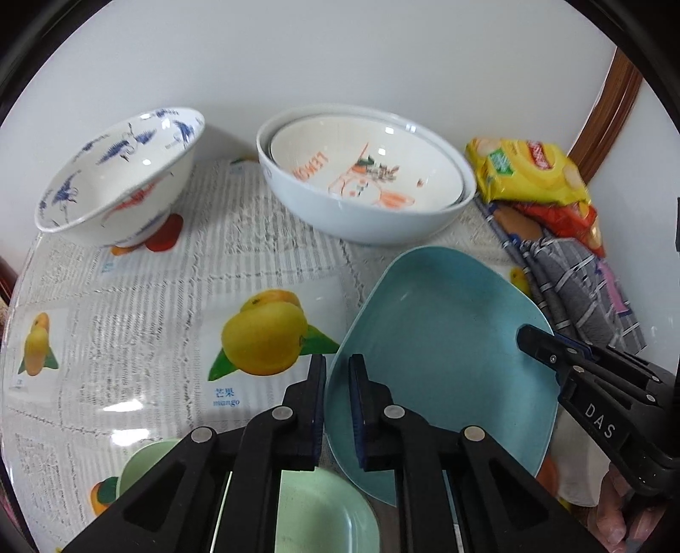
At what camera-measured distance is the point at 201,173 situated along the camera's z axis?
24.7cm

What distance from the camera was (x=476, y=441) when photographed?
0.199 ft

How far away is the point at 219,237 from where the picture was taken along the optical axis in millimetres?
203

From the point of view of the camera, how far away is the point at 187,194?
9.00 inches

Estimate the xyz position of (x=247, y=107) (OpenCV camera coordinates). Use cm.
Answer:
(-10.0, -21.3, 22.7)

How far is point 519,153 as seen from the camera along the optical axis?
242mm

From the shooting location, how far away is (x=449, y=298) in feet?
0.523

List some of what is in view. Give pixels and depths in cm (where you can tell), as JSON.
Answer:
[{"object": "LEMON bowl", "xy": [366, 170], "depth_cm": 26.0}, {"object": "pale green dish", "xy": [327, 506], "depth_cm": 10.5}, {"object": "blue-patterned bowl", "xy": [119, 170]}, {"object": "table", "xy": [140, 306], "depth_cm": 16.1}, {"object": "teal square plate", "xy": [442, 340], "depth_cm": 14.9}, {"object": "large white bowl", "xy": [370, 213], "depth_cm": 15.3}]

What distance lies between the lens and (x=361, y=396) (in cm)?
8.7

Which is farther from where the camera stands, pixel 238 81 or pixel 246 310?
pixel 238 81

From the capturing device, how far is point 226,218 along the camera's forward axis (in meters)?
0.216

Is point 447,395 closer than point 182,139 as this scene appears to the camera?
Yes

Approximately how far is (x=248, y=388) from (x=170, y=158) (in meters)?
0.240

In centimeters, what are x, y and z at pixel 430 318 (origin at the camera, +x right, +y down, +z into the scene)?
(5.8, 1.4, 15.4)

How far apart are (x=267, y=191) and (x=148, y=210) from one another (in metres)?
0.124

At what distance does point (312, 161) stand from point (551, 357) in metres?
0.271

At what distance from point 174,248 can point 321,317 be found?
0.466 feet

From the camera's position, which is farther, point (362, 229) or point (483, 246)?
point (483, 246)
